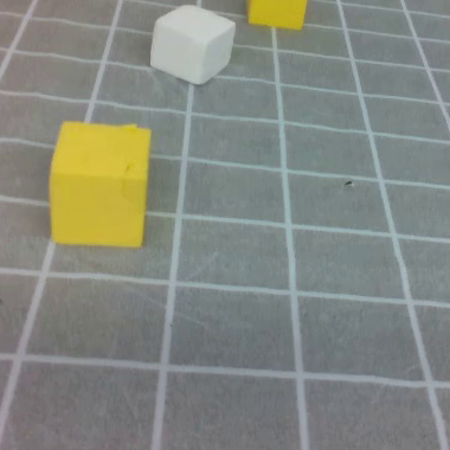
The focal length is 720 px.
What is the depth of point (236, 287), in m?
0.287
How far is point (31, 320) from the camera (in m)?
0.259
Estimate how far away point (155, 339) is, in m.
0.262
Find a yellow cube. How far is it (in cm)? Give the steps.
Location: (101, 160)
Edge pixels: (95, 244), (102, 124)
Size in pixels = sqrt((102 - 95)^2 + (244 - 124)^2) = 120 px
Physical size ≈ 4.8 cm
Distance from the camera = focal length * physical size / size in pixels = 720 * 4.8 / 120 = 28.8 cm
